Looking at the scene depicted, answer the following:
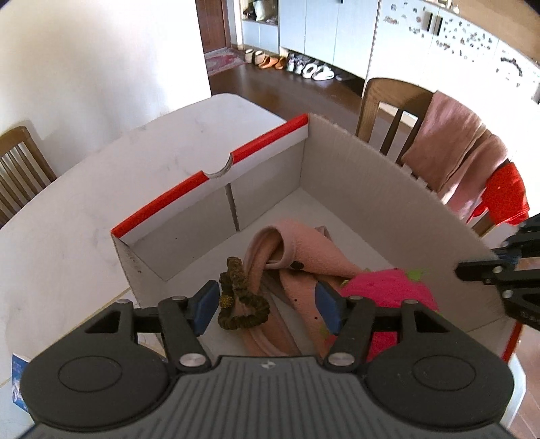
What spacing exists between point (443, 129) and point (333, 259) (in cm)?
45.5

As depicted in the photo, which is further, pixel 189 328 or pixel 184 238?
pixel 184 238

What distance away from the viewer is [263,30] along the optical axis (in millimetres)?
1994

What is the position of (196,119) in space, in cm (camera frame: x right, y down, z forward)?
(-12.5, -18.4, 40.1)

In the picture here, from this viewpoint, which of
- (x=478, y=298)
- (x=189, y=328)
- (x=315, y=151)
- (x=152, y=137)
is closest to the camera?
(x=189, y=328)

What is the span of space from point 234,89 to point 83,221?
1931mm

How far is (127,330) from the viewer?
6.8 cm

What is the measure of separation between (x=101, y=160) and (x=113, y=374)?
428mm

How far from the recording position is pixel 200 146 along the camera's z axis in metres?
0.362

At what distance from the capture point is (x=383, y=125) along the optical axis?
1530 millimetres

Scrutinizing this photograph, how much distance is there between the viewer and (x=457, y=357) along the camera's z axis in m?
0.047

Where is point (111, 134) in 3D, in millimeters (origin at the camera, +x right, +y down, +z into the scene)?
(-714, -413, 942)

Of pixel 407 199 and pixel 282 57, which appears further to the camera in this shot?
pixel 282 57

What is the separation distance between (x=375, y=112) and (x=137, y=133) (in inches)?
20.94

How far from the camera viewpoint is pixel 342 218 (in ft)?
0.927

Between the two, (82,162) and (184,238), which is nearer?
(184,238)

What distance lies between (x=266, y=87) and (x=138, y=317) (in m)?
2.142

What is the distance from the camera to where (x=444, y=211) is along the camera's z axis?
6.28 inches

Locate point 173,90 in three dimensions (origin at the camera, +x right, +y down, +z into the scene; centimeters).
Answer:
(-44.7, -63.7, 101.2)

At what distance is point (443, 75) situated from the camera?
108.4 centimetres

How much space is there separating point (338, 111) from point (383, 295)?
1.810 metres

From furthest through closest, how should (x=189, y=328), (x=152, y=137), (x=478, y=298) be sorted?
(x=152, y=137) → (x=478, y=298) → (x=189, y=328)

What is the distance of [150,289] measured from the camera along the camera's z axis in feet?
0.574
